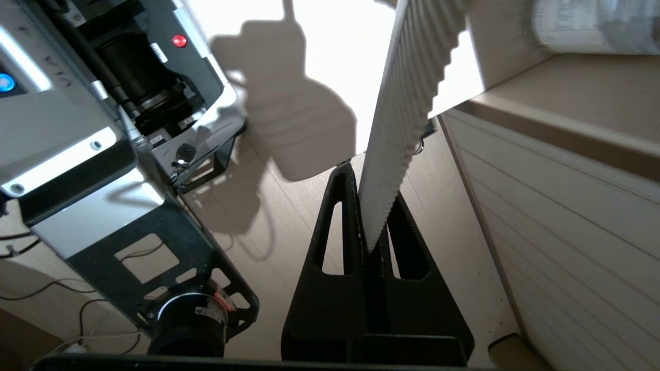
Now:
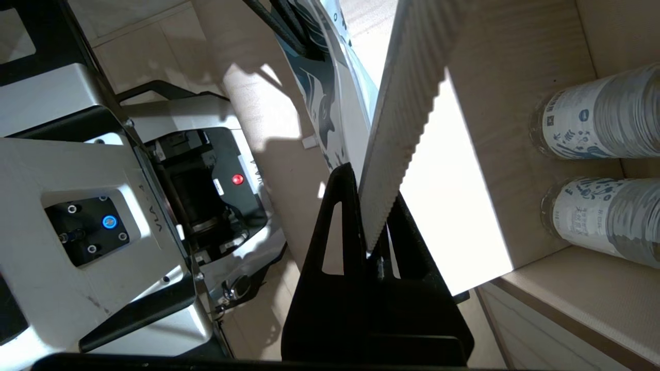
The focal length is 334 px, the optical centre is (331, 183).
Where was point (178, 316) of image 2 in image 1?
[123, 182]
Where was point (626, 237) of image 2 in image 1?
[620, 21]
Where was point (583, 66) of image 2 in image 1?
out of view
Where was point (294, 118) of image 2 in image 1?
out of view
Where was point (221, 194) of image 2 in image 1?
[165, 61]
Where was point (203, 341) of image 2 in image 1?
[156, 206]
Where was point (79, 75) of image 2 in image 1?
out of view
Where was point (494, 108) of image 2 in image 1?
out of view
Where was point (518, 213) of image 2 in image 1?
[494, 20]
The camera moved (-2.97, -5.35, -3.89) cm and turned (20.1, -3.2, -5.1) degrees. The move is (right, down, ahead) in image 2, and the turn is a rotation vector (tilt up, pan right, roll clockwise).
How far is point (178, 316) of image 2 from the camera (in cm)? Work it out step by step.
Same point in image 1: (123, 182)
Lens distortion: small
Without the rotation = (123, 182) rotated by (-20.1, 3.2, 5.1) degrees = (134, 283)
Disparity in x = 134 − 178 = -44 px
Pixels from centre = 134 − 331 = -197 px
Depth = (focal length × move right − pixels from centre × move ahead) ÷ disparity = (334 × (-2.97) − (-197) × (-3.89)) ÷ (-44) = (-991.98 − 766.33) ÷ (-44) = -1758.31 ÷ (-44) = 40.0 cm
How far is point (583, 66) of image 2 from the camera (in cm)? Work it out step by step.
Same point in image 1: out of view, so can't triangulate
Depth ≈ 33.8 cm
